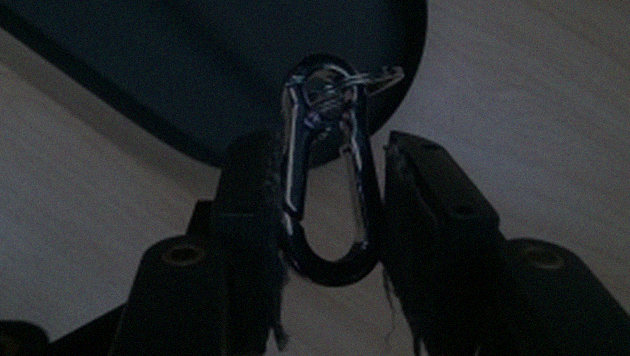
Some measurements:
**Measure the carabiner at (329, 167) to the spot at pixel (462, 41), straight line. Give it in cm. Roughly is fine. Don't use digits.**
Ten centimetres.

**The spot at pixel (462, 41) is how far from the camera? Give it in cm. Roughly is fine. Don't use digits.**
Twenty-eight centimetres.

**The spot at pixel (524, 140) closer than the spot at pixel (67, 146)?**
No.

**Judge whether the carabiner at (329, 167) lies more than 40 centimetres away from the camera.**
No.

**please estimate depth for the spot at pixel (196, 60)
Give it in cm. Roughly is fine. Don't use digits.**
Twenty-five centimetres.

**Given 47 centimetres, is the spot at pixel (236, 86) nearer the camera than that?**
Yes.

